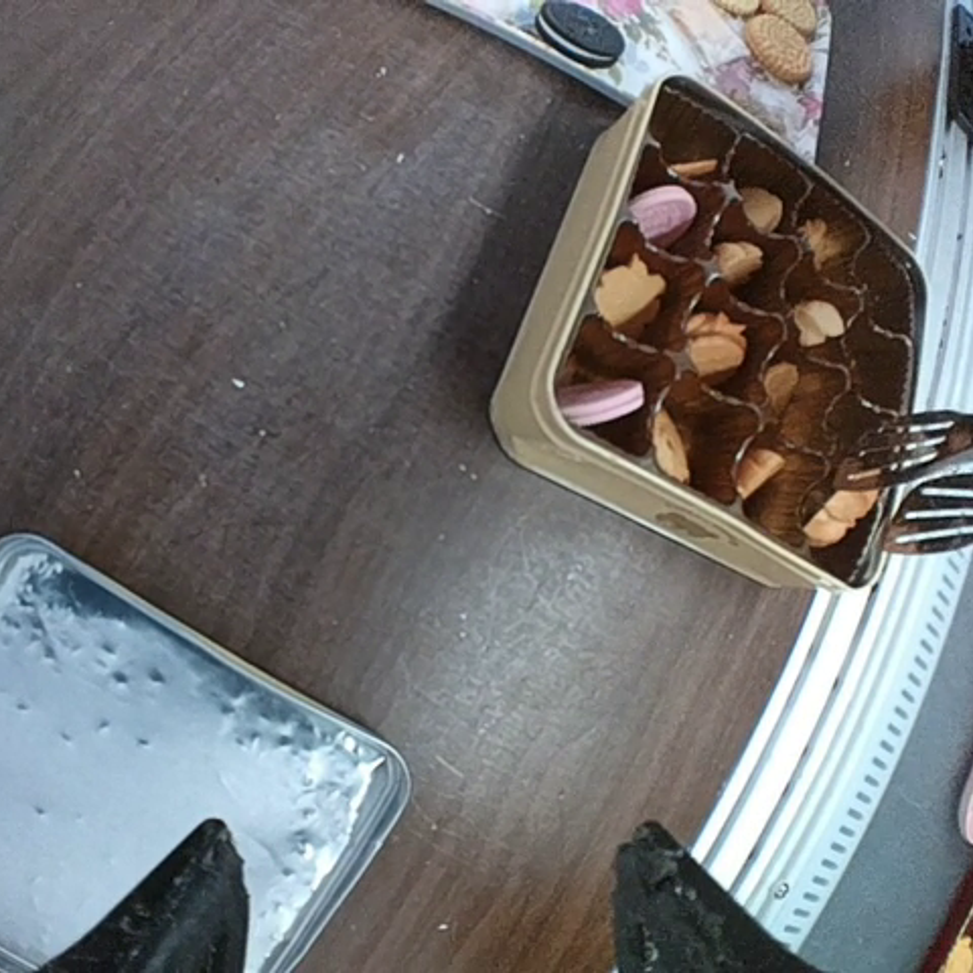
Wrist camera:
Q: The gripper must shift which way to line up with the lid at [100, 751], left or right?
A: left
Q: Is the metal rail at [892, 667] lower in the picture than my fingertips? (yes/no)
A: no
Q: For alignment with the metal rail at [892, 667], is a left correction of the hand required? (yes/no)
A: no
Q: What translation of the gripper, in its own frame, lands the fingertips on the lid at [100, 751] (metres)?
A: left 0.127 m, then down 0.095 m, then forward 0.109 m
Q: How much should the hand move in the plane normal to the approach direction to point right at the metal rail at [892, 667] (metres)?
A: right 0.270 m, then down 0.132 m
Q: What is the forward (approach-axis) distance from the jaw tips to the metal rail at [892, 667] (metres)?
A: approx. 0.198 m
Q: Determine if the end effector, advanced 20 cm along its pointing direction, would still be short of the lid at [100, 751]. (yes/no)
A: no
